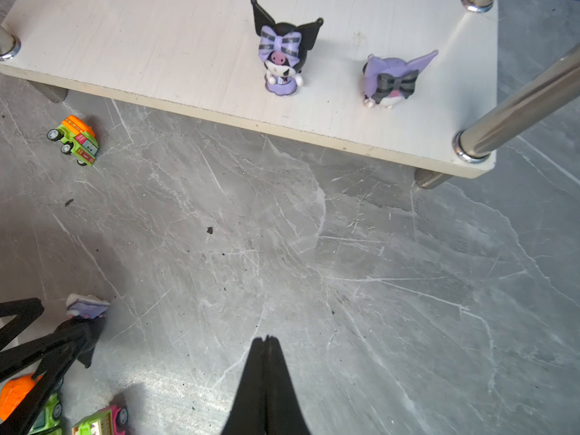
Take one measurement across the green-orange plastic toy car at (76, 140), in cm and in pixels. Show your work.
Actual span ≈ 4.0 cm
Edges: (64, 154), (90, 127)
Apparent span = √((90 − 64)² + (154 − 127)²) = 37 px
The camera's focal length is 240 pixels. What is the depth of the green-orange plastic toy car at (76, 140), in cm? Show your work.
Depth = focal length × actual span / apparent span = 240 × 4.0 / 37 = 25.9 cm
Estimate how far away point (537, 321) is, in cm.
23.4
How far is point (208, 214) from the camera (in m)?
0.27
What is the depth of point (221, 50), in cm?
24.3
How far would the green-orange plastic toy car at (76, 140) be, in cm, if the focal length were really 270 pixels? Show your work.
Depth = focal length × actual span / apparent span = 270 × 4.0 / 37 = 29.2 cm
